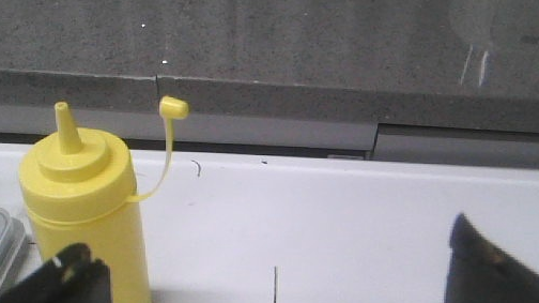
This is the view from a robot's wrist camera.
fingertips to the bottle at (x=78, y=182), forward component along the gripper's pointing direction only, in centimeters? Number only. 15.6
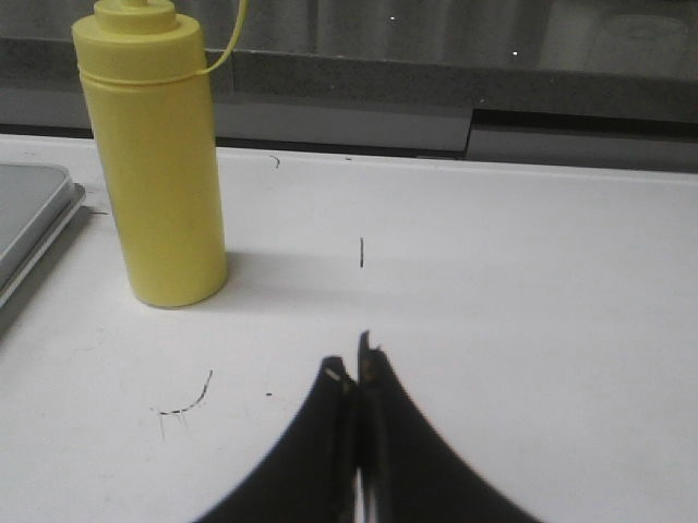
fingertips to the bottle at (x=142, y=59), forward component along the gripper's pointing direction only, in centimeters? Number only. 16.5
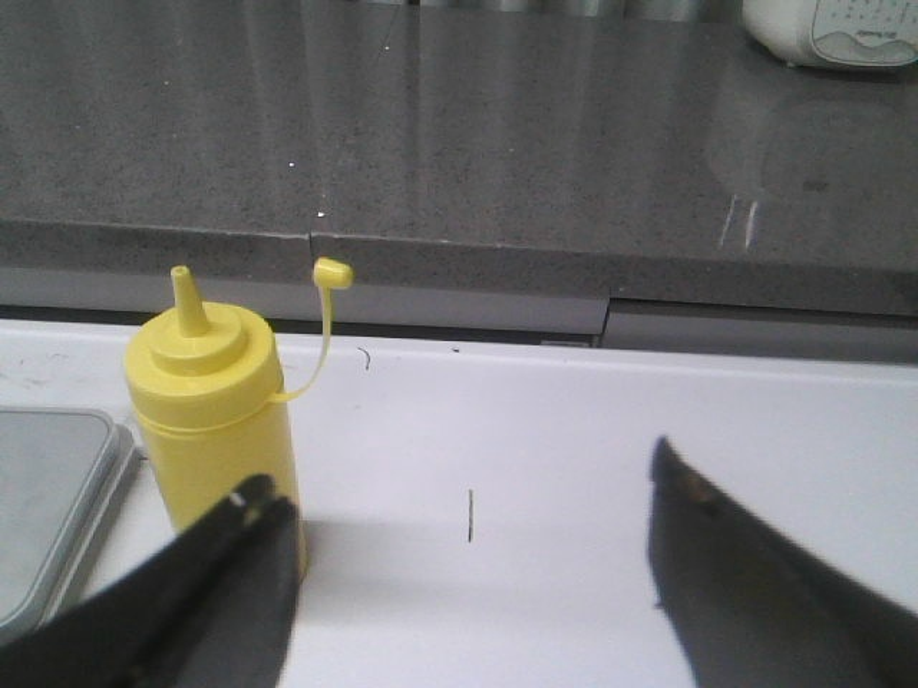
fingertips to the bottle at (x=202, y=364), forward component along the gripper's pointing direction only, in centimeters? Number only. 15.7
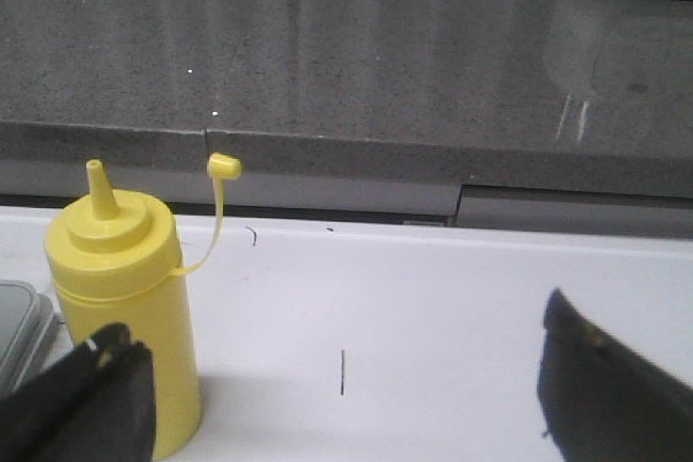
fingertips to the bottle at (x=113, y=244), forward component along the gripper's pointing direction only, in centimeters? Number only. 15.4
